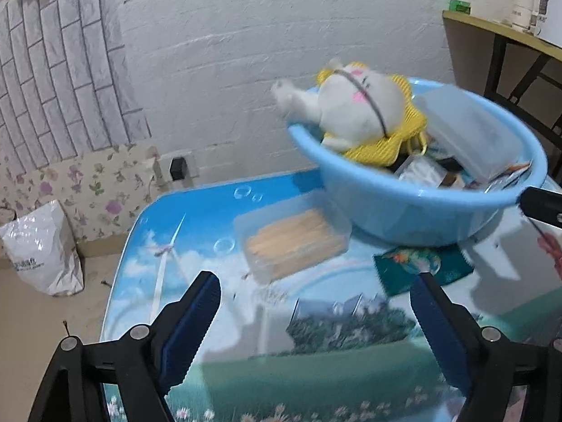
Query: Which side should I shove the light blue plastic basin at (402, 213) from, left or right, so it slides out of the frame across the closer side edge?
Result: left
Query: To move the light blue plastic basin at (402, 213) farther from the middle of the picture, which way would it have to go, left or right?
Result: right
